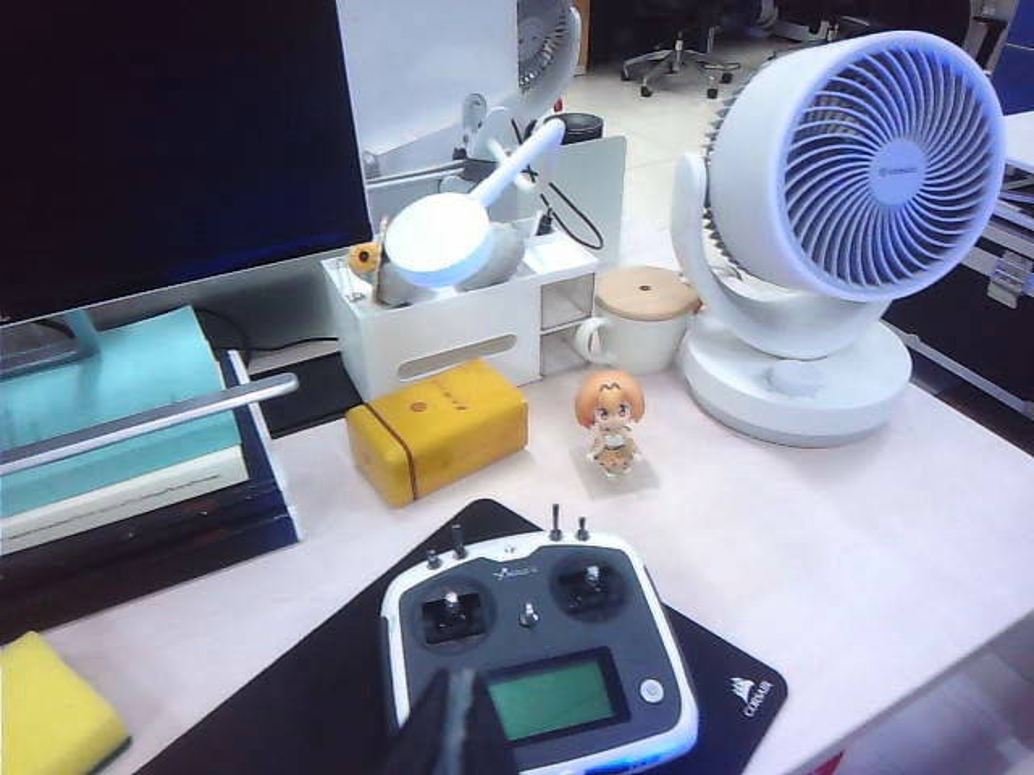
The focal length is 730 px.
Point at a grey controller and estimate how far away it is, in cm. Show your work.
Position in the image: (540, 645)
Edge pixels: (384, 657), (672, 634)
Size in the image = sqrt((672 - 384)^2 + (657 - 634)^2) = 289 px
Real size ≈ 17.3 cm
Distance from the camera = focal length * real size / size in the image = 730 * 17.3 / 289 = 43.7 cm
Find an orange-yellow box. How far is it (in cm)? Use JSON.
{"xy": [437, 427], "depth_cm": 59.6}
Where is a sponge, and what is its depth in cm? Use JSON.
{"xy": [50, 711], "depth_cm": 42.9}
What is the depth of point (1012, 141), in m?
1.698
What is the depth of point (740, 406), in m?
0.658
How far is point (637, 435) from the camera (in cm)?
67.7
